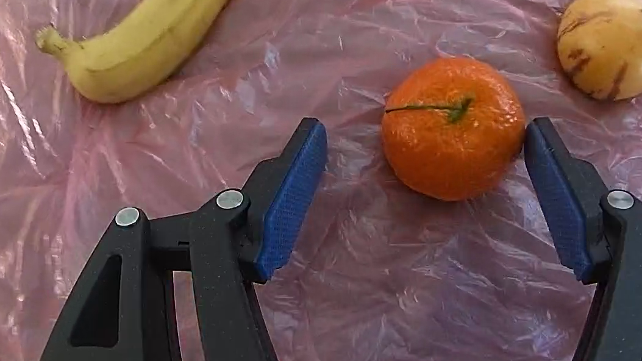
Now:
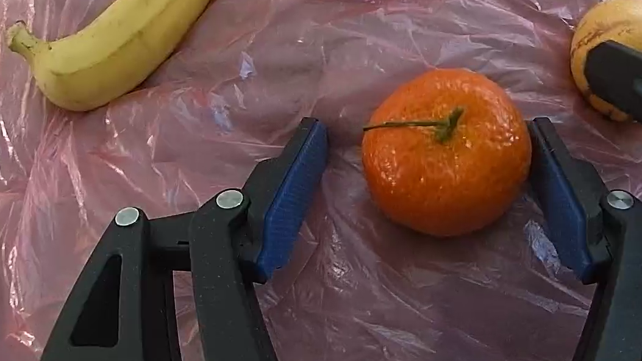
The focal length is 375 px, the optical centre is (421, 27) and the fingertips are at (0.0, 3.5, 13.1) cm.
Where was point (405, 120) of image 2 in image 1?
[423, 103]
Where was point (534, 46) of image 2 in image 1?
[524, 32]
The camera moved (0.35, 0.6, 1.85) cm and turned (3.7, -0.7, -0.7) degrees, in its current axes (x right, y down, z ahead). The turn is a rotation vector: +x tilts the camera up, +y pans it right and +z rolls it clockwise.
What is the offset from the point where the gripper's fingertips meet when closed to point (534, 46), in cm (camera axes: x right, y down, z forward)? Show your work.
In image 1: (524, 32)
Lens distortion: too large to triangulate
Depth by eye ≈ 14.1 cm
Right of the camera ≈ 4.4 cm
Down from the camera ≈ 0.7 cm
Offset = (right, down, depth) − fingertips = (4.4, 0.7, 14.1) − (0.0, 3.5, 13.1) = (4.4, -2.8, 1.0) cm
Between the fingers? no
